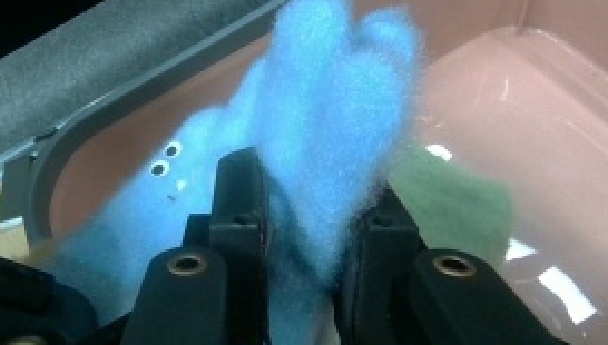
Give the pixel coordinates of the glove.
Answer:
[330,90]

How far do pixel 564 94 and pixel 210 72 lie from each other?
0.172 metres

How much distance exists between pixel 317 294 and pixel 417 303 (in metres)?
0.023

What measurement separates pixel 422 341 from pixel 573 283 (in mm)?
170

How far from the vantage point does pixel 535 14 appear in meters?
0.262

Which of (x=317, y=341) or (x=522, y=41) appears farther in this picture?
(x=522, y=41)

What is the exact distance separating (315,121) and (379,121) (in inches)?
0.44

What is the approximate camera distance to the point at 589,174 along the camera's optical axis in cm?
23.0

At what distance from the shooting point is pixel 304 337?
0.088 meters

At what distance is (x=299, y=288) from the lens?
8.7 cm

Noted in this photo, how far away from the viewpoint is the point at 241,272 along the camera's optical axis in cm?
7.4

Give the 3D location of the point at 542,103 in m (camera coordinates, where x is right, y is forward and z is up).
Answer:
(0.115, 0.250, 0.034)

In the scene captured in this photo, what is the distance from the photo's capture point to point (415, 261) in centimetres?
7.6

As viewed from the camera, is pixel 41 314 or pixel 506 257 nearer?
pixel 41 314

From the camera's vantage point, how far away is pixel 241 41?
202mm

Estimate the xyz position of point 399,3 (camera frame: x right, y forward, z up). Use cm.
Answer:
(4.3, 22.9, 7.8)

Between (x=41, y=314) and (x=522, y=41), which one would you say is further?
(x=522, y=41)

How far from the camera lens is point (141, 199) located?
4.28 inches
